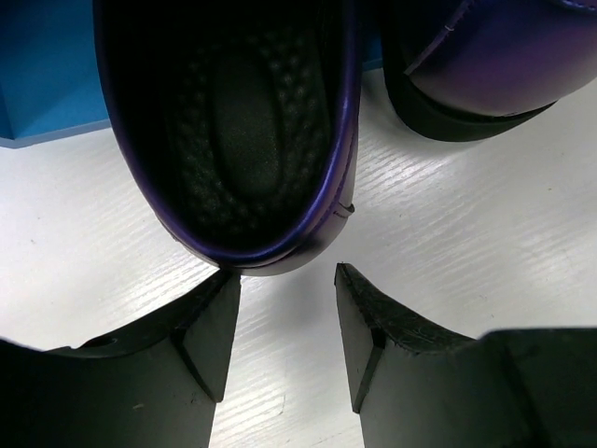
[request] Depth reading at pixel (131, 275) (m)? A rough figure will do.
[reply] 0.20 m
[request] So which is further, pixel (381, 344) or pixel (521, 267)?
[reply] Pixel (521, 267)
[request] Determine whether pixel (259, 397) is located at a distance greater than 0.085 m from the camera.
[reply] Yes
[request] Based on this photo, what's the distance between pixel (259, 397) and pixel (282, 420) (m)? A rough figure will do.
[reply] 0.02 m
